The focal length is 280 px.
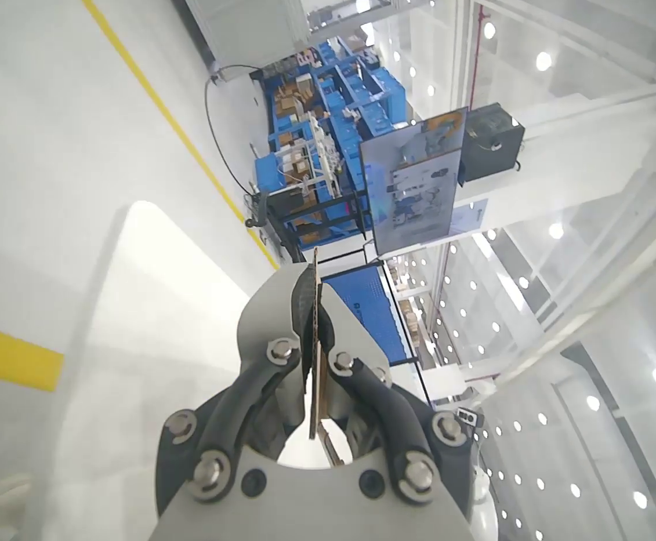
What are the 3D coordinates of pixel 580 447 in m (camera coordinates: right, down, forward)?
(4.314, 2.981, 4.355)

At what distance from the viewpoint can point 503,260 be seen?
18.656 feet

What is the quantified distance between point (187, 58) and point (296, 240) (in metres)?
1.844

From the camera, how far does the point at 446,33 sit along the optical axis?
16.368 ft

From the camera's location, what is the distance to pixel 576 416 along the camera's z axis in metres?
4.555

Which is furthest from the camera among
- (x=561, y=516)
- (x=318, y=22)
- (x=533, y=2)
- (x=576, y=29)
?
(x=561, y=516)

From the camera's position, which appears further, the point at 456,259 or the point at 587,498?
the point at 456,259

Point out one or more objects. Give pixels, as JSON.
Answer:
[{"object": "cardboard", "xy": [315, 348]}]

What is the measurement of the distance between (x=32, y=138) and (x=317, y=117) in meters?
4.171

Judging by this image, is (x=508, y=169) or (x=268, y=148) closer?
(x=508, y=169)

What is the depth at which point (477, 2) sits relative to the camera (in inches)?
164.41

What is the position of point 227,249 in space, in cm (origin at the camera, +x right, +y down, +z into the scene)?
(-67.1, -14.3, 182.7)

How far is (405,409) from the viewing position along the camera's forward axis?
0.232 feet

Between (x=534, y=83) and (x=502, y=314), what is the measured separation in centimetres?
400.0

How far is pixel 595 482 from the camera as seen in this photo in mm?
3999

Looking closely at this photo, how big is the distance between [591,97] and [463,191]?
2007 mm

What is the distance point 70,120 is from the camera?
2.948 feet

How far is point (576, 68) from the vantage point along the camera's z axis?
3.513 metres
